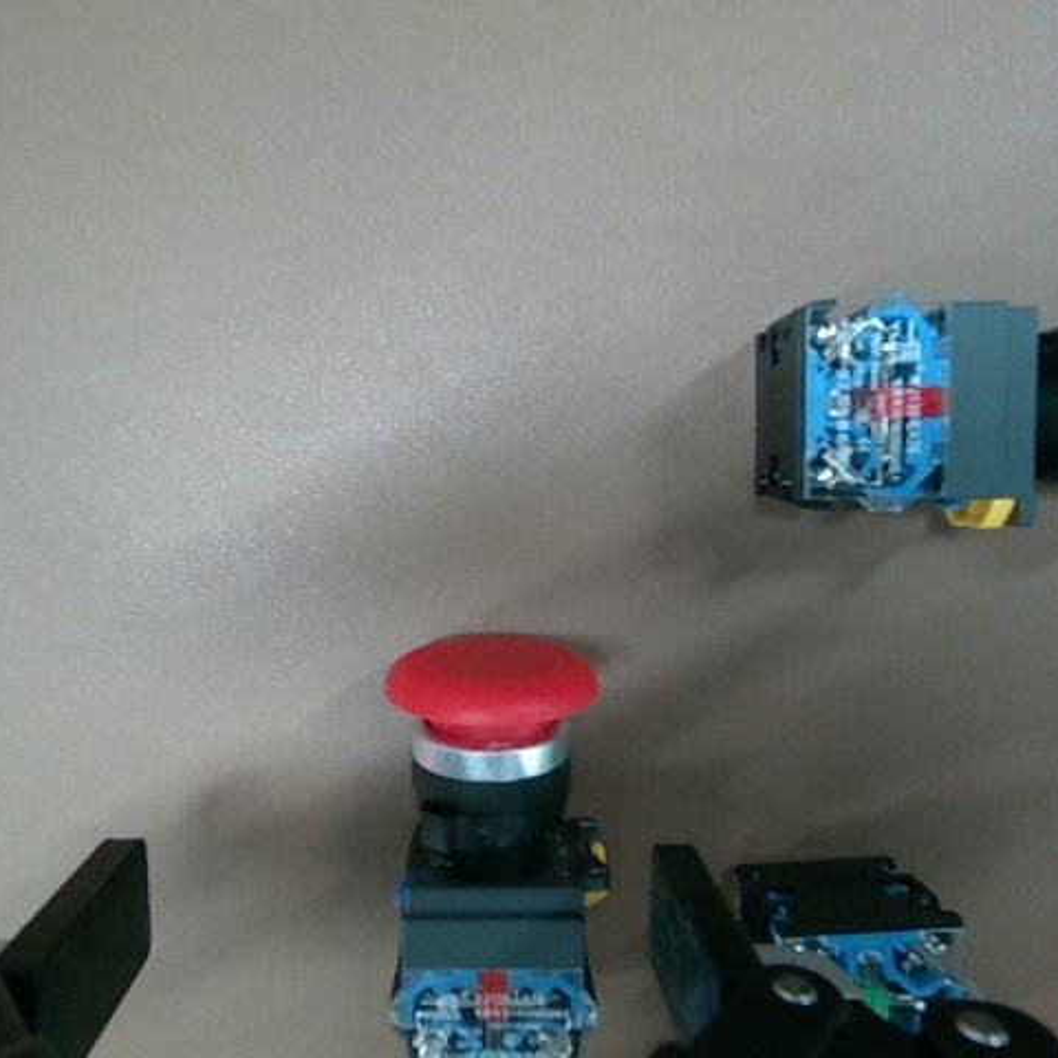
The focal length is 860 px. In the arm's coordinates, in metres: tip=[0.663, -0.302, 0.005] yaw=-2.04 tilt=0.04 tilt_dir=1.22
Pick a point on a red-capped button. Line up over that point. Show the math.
Red-capped button: pixel (492, 849)
Going straight down, the gripper lands at: (400, 861)
Offset right in the picture ≈ 0.018 m
Offset up in the picture ≈ 0.009 m
Picture right, in the arm's axes = (cos(yaw), sin(yaw)) = (cos(-2.04), sin(-2.04)) = (-0.452, -0.892)
Picture up, in the arm's axes = (-sin(yaw), cos(yaw)) = (0.892, -0.452)
Move = offset right × picture right + offset up × picture up = 0.018 × (-0.452, -0.892) + 0.009 × (0.892, -0.452) = (0.000, -0.020) m
Goal = tip + move = (0.663, -0.302) + (0.000, -0.020) = (0.663, -0.322) m
Length of the move = √(0.000² + (-0.020)²) = 0.02000 m
Lined up already (within 0.02 m)? 0.02000 ≥ 0.02, so no
